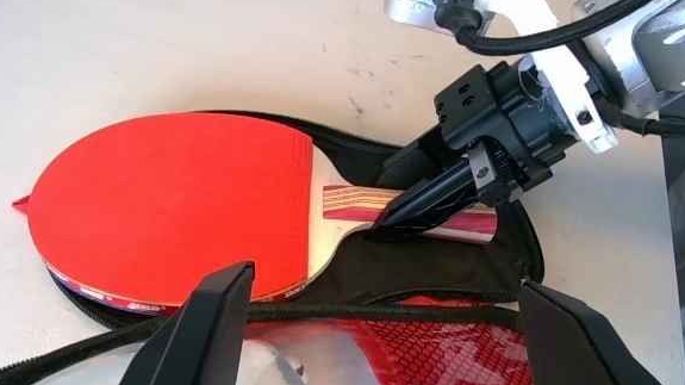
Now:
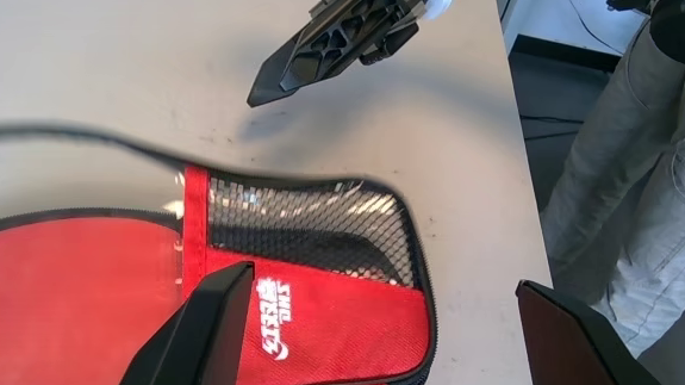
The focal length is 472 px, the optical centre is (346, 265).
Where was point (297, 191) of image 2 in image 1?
hidden
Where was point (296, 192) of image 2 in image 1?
hidden
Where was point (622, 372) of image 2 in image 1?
on the gripper
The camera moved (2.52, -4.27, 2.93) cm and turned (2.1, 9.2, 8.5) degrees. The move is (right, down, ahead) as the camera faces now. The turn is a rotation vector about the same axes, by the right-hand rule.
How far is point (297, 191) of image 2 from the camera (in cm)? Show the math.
In image 1: hidden, so can't triangulate
Depth by eye ≈ 28.5 cm
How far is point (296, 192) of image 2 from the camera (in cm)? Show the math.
In image 1: hidden, so can't triangulate
Depth by eye ≈ 28.5 cm
